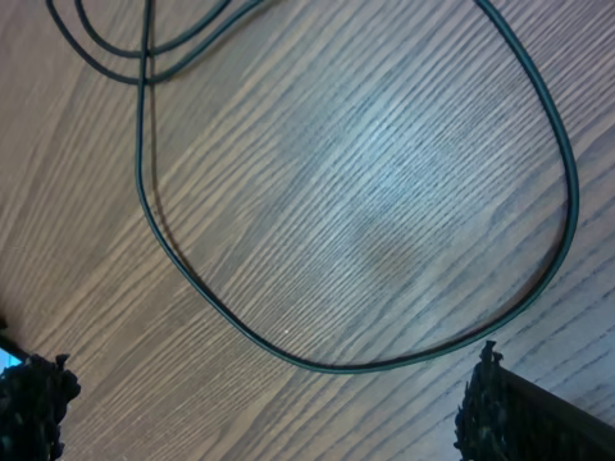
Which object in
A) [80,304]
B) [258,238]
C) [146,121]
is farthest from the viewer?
[80,304]

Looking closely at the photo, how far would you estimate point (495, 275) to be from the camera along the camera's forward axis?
9.03 inches

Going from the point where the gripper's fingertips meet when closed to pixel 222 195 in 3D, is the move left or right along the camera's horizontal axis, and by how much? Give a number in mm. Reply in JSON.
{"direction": "left", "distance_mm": 49}

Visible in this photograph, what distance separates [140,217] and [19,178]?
0.14m

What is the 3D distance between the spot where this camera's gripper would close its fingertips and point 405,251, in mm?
164

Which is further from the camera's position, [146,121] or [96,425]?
[96,425]

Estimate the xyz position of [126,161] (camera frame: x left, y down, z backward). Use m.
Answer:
(0.139, -0.053, -0.307)

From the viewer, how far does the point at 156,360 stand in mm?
313

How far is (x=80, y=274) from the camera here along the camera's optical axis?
0.33 m

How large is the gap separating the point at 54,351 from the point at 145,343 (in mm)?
109

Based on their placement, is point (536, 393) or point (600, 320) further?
point (600, 320)

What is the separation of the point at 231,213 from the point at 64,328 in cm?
20.0

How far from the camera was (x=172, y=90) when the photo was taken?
0.29 m

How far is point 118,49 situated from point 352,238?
225 mm

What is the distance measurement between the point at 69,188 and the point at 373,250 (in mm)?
254

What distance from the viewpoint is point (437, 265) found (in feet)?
0.78

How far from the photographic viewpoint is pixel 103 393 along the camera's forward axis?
1.103ft

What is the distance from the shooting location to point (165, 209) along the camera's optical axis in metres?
0.30

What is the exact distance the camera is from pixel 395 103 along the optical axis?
0.783 feet

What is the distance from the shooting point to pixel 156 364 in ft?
1.03

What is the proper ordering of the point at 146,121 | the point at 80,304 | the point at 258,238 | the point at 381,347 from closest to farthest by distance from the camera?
the point at 381,347 < the point at 258,238 < the point at 146,121 < the point at 80,304

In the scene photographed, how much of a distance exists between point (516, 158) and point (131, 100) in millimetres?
258

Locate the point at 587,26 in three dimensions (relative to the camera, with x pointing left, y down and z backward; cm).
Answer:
(-13.0, -9.6, -20.6)

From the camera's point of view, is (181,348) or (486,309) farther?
(181,348)

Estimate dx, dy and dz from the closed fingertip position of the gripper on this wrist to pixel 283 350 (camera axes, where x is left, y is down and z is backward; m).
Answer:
(0.007, 0.045, -0.181)

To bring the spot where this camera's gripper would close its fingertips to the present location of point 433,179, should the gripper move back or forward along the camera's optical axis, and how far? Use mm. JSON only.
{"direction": "forward", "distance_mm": 141}

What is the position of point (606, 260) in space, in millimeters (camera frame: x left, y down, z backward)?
(-143, 14, -212)
